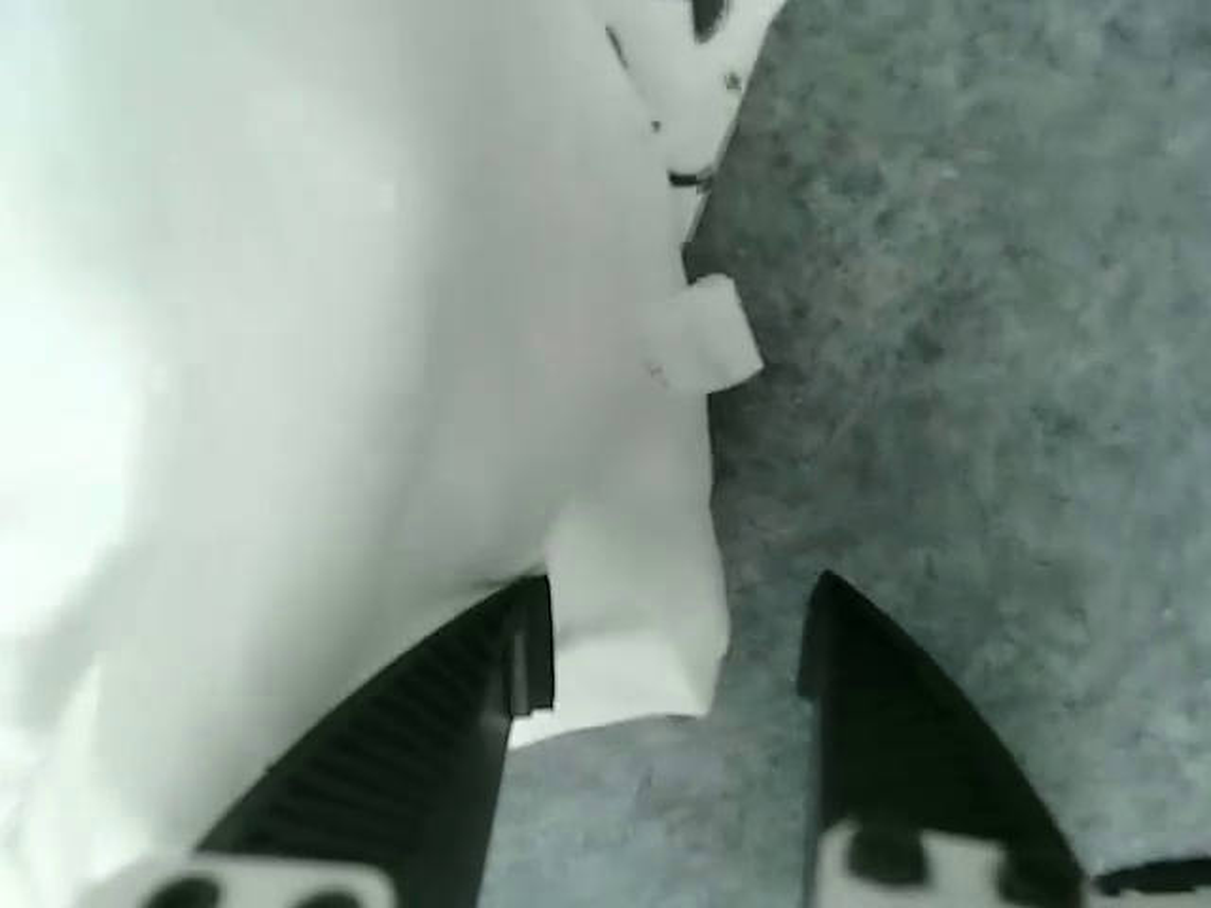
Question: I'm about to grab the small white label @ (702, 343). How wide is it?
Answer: 0.018 meters

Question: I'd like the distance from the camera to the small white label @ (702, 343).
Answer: 0.135 meters

